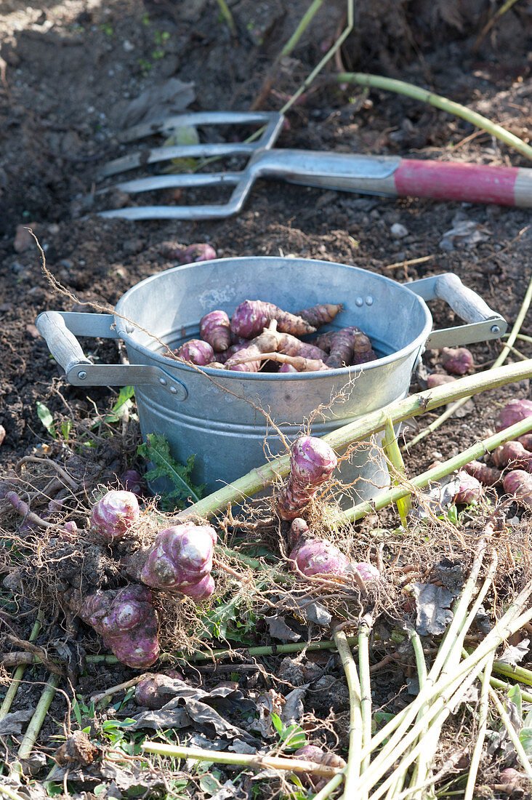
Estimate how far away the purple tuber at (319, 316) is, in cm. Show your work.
Endpoints: (303, 319), (342, 305)
True size ≈ 5.4 cm
Apparent size = √((342 - 303)² + (319 - 305)²) = 41 px
Focal length ≈ 1420 px
Depth = focal length × true size / apparent size = 1420 × 5.4 / 41 = 187.0 cm
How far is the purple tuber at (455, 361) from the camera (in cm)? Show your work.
Endpoints: (440, 361), (473, 361)
True size ≈ 4.5 cm
Apparent size = 473 - 440 = 33 px
Depth = focal length × true size / apparent size = 1420 × 4.5 / 33 = 193.6 cm
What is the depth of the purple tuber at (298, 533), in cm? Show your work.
Endpoints: (298, 517), (292, 549)
True size ≈ 3.5 cm
Apparent size = √((298 - 292)² + (549 - 517)²) = 33 px
Depth = focal length × true size / apparent size = 1420 × 3.5 / 33 = 150.6 cm
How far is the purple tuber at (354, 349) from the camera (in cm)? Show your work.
Endpoints: (327, 357), (376, 357)
True size ≈ 6.1 cm
Apparent size = 376 - 327 = 49 px
Depth = focal length × true size / apparent size = 1420 × 6.1 / 49 = 176.8 cm
